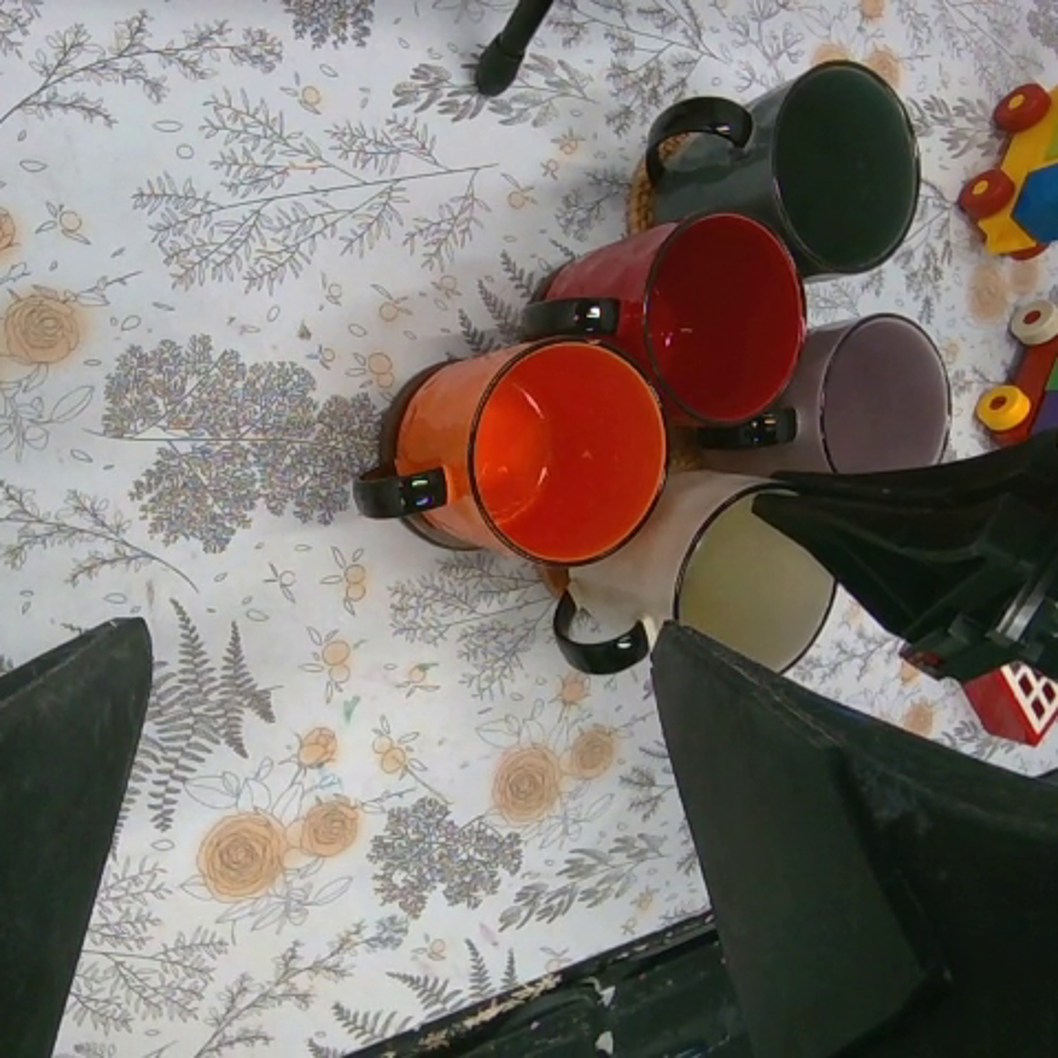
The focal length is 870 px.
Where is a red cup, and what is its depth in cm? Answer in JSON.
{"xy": [699, 298], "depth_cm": 40.9}
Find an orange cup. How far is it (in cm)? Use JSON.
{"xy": [527, 446], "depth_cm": 40.9}
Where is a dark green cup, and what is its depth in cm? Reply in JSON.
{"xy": [812, 159], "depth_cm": 38.5}
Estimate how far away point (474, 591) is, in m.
0.42
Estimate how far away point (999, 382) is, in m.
0.57
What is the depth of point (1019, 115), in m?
0.53
